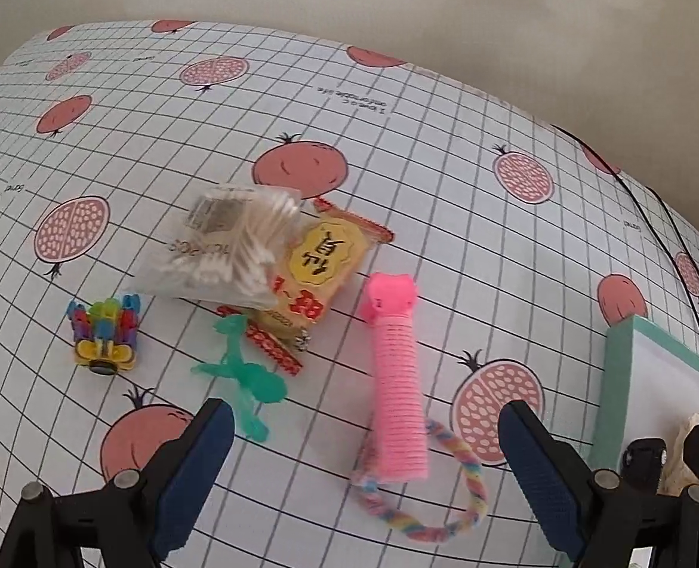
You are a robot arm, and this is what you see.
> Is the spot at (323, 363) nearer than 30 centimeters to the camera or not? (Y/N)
Y.
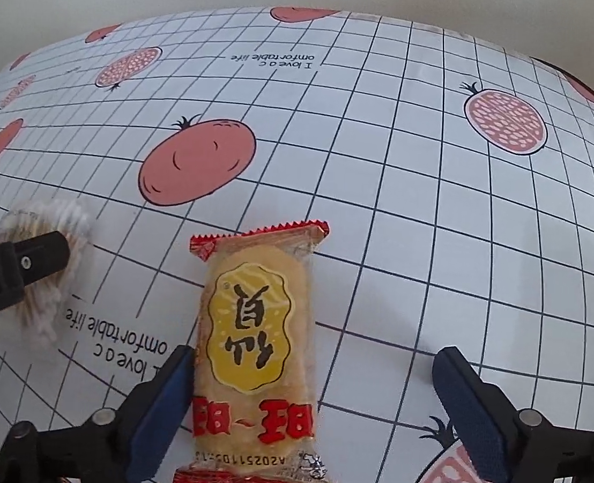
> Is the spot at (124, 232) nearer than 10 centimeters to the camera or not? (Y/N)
N.
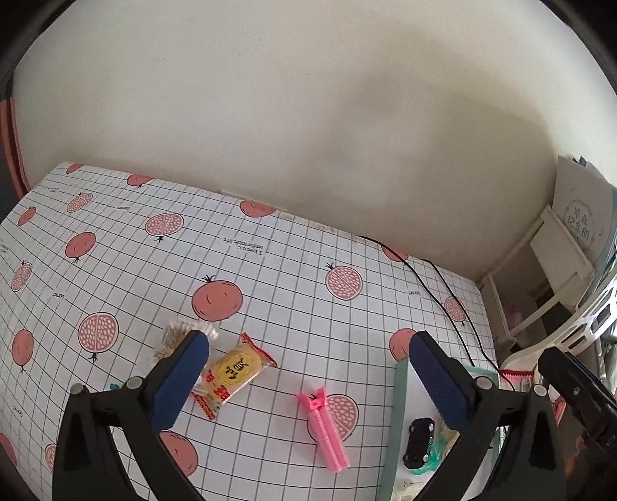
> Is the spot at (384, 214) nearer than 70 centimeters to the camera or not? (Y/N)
Y.
